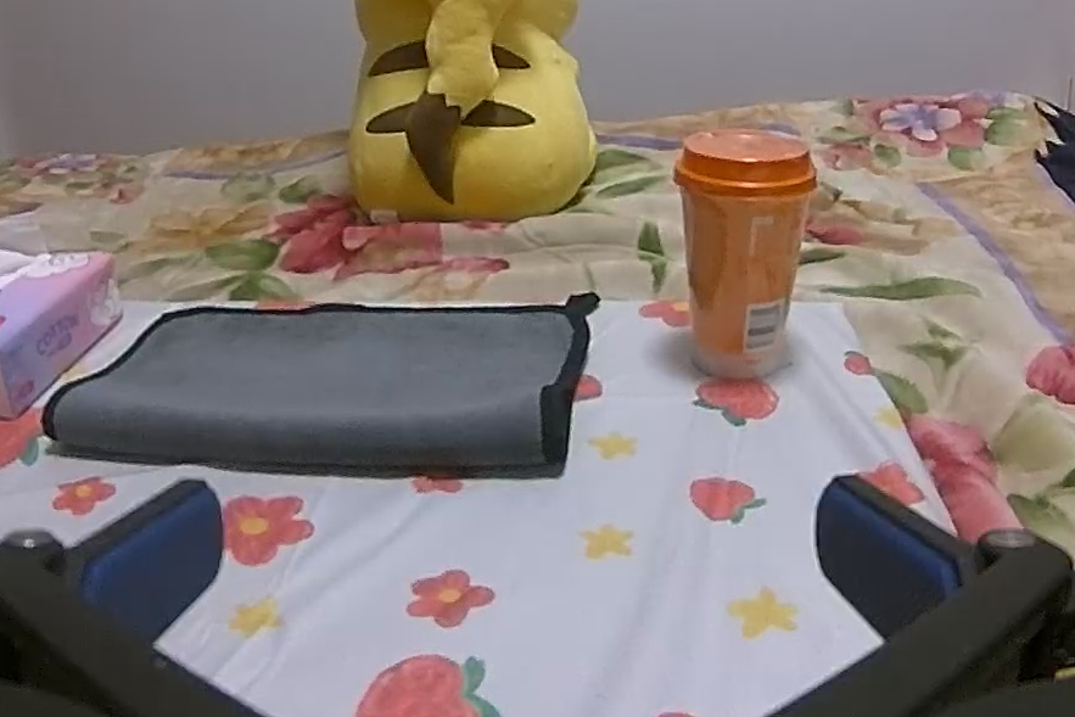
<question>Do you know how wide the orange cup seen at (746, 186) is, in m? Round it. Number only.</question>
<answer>0.07</answer>
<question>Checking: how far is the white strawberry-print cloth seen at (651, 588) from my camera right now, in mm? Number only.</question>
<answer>364</answer>
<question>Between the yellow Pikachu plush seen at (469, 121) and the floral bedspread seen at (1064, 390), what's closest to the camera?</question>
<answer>floral bedspread</answer>
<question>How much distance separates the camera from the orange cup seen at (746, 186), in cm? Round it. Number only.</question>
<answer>48</answer>
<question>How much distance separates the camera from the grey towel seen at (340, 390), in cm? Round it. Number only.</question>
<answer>51</answer>
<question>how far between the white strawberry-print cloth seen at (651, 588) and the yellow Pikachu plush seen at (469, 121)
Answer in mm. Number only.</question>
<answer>537</answer>
